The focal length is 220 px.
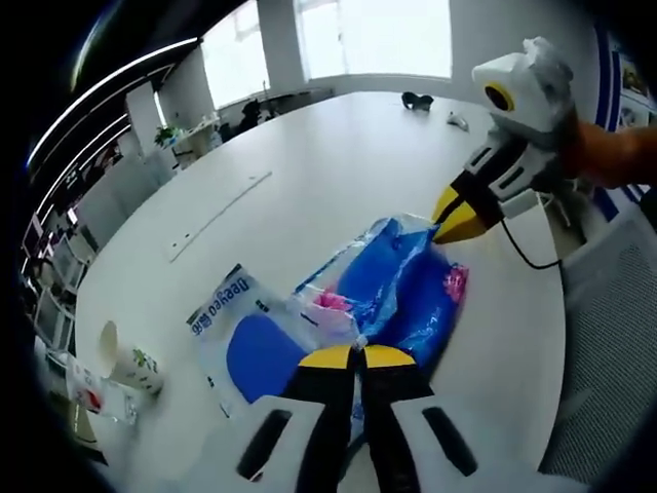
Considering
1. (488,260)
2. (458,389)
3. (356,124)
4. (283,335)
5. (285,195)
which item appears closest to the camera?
(458,389)

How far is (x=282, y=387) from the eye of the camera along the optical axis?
14.9 centimetres

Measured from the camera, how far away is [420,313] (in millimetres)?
158

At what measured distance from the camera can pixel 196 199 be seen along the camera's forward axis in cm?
42.9

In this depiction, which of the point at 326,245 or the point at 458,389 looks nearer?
the point at 458,389

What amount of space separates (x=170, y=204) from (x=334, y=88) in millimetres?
2351

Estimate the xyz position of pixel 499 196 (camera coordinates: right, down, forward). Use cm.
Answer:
(11.0, -4.2, 12.9)

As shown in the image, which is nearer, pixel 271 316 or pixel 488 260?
pixel 271 316

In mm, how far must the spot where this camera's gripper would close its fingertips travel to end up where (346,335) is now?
2

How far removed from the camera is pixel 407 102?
0.842 meters

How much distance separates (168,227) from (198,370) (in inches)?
14.65

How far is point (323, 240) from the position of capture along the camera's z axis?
27.7 cm

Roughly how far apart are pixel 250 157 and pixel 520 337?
2.349 feet

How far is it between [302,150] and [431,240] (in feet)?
1.545

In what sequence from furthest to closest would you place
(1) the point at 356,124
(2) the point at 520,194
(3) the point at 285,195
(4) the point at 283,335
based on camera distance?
1. (1) the point at 356,124
2. (3) the point at 285,195
3. (4) the point at 283,335
4. (2) the point at 520,194

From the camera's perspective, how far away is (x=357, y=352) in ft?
0.363

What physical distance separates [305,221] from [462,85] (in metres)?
2.170

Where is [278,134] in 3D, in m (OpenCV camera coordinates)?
(-0.268, -0.448, 0.698)

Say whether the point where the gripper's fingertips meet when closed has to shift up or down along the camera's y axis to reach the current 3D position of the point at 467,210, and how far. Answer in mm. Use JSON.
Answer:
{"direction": "up", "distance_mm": 84}

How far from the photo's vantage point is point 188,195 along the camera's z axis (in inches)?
18.15

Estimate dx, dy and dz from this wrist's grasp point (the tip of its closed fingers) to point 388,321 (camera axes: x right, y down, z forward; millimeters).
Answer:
(28, -4, 16)

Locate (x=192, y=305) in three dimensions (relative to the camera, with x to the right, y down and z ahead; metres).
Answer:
(-0.207, 0.068, 0.225)

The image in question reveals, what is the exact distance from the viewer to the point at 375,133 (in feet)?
1.863

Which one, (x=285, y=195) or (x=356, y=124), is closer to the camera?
(x=285, y=195)

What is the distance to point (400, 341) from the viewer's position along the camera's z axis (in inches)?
5.64

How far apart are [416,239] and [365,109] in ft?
3.066

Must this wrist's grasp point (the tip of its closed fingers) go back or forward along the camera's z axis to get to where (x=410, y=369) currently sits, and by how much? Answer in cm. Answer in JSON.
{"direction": "back", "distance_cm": 4.3}
